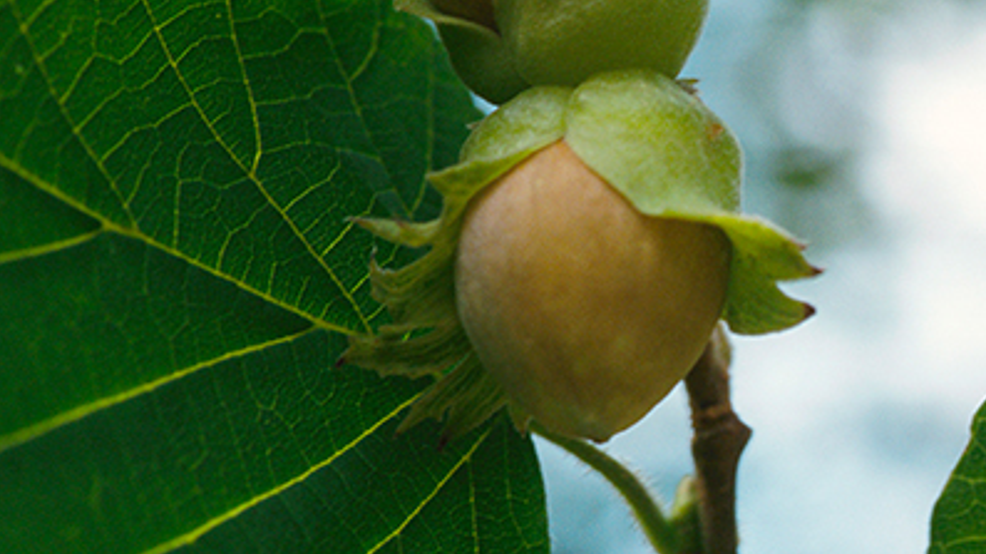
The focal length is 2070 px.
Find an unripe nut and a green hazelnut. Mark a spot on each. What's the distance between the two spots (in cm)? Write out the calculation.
Unripe nut: at (584, 294), depth ≈ 11.9 cm
Green hazelnut: at (577, 259), depth ≈ 11.9 cm
Gap in the image plane ≈ 0.2 cm
Depth gap = 11.9 − 11.9 = 0.0 cm
Total distance = √(gap in the image plane² + depth gap²) = √(0.2² + 0.0²) = 0.2 cm
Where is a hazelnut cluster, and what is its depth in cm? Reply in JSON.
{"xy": [572, 98], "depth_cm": 12.7}
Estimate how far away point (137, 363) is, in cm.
12.7
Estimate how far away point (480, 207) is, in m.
0.12
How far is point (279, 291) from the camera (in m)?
0.14
